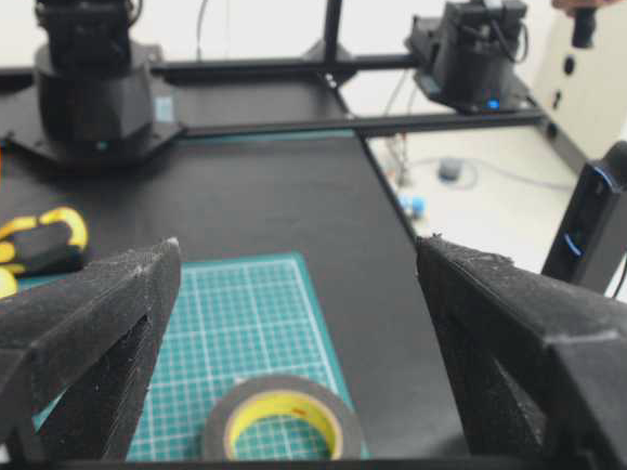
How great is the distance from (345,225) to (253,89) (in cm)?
29.0

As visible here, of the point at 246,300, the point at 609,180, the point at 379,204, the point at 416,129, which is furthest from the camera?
the point at 416,129

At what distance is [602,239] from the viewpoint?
15.82 inches

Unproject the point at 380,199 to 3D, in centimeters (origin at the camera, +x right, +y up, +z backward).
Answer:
(7.5, 3.9, -77.1)

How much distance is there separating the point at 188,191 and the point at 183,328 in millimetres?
192

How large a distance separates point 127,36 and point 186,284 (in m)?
0.291

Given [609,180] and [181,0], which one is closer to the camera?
[609,180]

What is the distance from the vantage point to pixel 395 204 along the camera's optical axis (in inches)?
30.20

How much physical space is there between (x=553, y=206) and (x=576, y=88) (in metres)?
0.577

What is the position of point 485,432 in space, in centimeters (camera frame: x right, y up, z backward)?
(3.4, -3.9, -13.7)

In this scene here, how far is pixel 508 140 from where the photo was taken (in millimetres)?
2325

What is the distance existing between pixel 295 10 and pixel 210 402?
1722 mm

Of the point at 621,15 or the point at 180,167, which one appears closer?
the point at 180,167

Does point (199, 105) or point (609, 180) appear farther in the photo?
point (199, 105)

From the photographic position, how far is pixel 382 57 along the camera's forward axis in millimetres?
997

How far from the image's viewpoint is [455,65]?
0.893m

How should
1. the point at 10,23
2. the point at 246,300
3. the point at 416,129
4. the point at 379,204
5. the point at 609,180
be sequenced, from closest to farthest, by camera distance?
the point at 609,180
the point at 246,300
the point at 379,204
the point at 416,129
the point at 10,23

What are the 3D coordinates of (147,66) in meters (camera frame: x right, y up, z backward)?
(-0.189, 0.193, -0.784)

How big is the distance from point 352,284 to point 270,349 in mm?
115

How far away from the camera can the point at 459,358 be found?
14.4 centimetres

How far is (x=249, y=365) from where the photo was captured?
23.04 inches

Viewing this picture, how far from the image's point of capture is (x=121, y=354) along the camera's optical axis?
14.0cm

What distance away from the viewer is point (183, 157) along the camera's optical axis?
31.15 inches
